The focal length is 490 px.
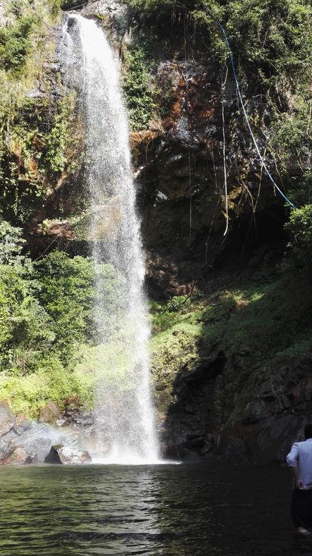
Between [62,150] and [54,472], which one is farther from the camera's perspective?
[62,150]

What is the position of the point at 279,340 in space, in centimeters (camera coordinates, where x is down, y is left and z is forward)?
(184, -364, 1428)

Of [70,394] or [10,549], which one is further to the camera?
[70,394]

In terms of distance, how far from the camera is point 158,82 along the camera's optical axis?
1945cm

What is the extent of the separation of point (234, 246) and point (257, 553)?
57.4ft

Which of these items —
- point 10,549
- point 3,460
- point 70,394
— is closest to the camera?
point 10,549

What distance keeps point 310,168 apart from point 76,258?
973cm

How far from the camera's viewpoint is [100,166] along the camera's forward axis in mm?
19574

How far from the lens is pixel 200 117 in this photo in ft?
62.2

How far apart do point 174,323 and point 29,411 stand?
248 inches

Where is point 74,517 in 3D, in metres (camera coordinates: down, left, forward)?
(2.73, 0.93, 5.59)

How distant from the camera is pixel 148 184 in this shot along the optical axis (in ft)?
65.2

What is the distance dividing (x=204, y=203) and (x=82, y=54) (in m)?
7.87

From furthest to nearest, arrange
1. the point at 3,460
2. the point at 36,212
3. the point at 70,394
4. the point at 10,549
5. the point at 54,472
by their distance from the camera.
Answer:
1. the point at 36,212
2. the point at 70,394
3. the point at 3,460
4. the point at 54,472
5. the point at 10,549

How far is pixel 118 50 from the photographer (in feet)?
67.3

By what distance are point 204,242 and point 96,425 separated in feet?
29.2

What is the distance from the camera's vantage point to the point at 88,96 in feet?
64.2

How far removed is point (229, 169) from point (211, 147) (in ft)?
3.61

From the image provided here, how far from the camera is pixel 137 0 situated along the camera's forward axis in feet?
65.4

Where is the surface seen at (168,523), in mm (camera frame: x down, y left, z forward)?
(2602, -135, 5172)

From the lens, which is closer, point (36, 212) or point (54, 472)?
point (54, 472)

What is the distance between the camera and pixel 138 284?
20.6 meters

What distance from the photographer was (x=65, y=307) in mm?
19130
